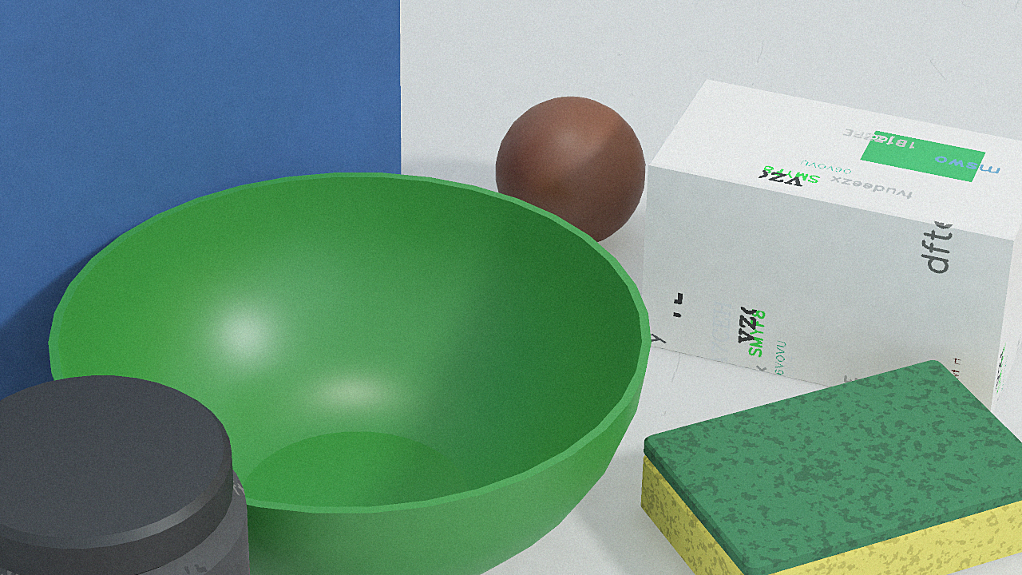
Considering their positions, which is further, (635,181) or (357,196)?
(635,181)

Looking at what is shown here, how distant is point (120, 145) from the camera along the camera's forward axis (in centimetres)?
90.9

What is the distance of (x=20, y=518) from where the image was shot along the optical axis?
28.12 inches

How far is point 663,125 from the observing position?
1.132 m

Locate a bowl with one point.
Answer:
(376, 362)

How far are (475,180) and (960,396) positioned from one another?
0.247 metres

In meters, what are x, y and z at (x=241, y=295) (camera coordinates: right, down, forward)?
(-0.093, 0.003, 0.954)

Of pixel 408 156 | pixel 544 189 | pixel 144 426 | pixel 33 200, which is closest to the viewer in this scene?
pixel 144 426

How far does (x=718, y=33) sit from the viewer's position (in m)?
1.198

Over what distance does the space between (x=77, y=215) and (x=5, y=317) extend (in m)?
0.041

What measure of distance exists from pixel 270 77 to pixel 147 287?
83mm

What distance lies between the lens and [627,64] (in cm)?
117.4

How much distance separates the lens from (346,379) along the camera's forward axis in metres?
0.959

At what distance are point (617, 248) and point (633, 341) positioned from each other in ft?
0.545

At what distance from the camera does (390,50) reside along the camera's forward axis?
0.980 m

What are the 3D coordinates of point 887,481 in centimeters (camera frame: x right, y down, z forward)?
(12.0, 6.2, 88.7)

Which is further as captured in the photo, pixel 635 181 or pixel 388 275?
pixel 635 181

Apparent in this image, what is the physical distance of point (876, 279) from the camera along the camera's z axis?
0.949 meters
